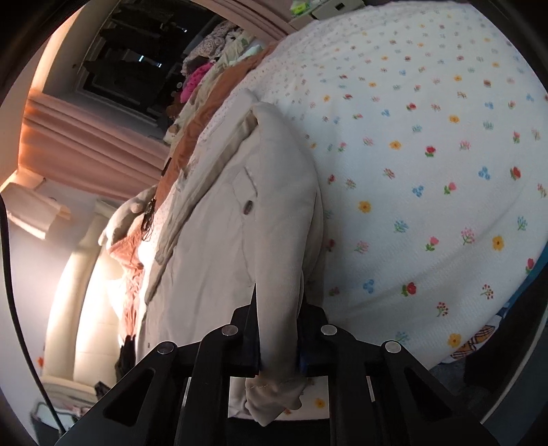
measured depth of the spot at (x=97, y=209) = 154 cm.
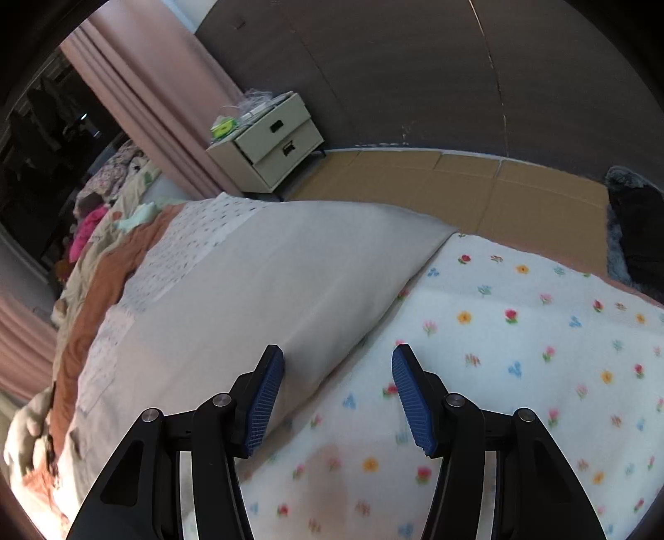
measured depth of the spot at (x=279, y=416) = 12 cm.
